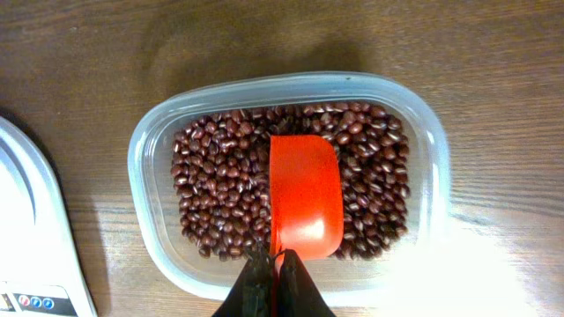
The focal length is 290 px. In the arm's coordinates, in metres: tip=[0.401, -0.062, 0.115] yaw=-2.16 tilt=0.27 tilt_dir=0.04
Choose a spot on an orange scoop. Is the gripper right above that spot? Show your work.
Orange scoop: at (306, 196)
Where the gripper would land: (287, 236)
Error right in the image: about 0.007 m
Error up in the image: about 0.015 m
Image right, in the arm's axes = (cos(yaw), sin(yaw)) = (cos(-2.16), sin(-2.16)) = (-0.556, -0.831)
Image up, in the arm's axes = (-sin(yaw), cos(yaw)) = (0.831, -0.556)
Move = error right * image right + error up * image up = 0.007 * (-0.556, -0.831) + 0.015 * (0.831, -0.556) = (0.009, -0.014) m
Target = tip + move = (0.401, -0.062) + (0.009, -0.014) = (0.410, -0.076) m
Length of the move = sqrt(0.009^2 + (-0.014)^2) = 0.017 m
Lined up (within 0.02 m)? 0.017 < 0.02, so yes
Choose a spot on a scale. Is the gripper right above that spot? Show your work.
Scale: at (44, 290)
Where the gripper would land: (287, 236)
Error right in the image: about -0.240 m
Error up in the image: about -0.122 m
Image right, in the arm's axes = (cos(yaw), sin(yaw)) = (cos(-2.16), sin(-2.16)) = (-0.556, -0.831)
Image up, in the arm's axes = (-sin(yaw), cos(yaw)) = (0.831, -0.556)
Move = error right * image right + error up * image up = -0.240 * (-0.556, -0.831) + (-0.122) * (0.831, -0.556) = (0.032, 0.267) m
Target = tip + move = (0.401, -0.062) + (0.032, 0.267) = (0.433, 0.205) m
Length of the move = sqrt(0.032^2 + 0.267^2) = 0.269 m
Lined up (within 0.02 m)? 0.269 >= 0.02, so no
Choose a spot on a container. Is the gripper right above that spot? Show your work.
Container: at (353, 282)
Where the gripper would land: (287, 236)
Error right in the image: about 0.031 m
Error up in the image: about -0.044 m
Image right, in the arm's axes = (cos(yaw), sin(yaw)) = (cos(-2.16), sin(-2.16)) = (-0.556, -0.831)
Image up, in the arm's axes = (-sin(yaw), cos(yaw)) = (0.831, -0.556)
Move = error right * image right + error up * image up = 0.031 * (-0.556, -0.831) + (-0.044) * (0.831, -0.556) = (-0.054, -0.001) m
Target = tip + move = (0.401, -0.062) + (-0.054, -0.001) = (0.347, -0.063) m
Length of the move = sqrt((-0.054)^2 + (-0.001)^2) = 0.054 m
Lined up (within 0.02 m)? 0.054 >= 0.02, so no
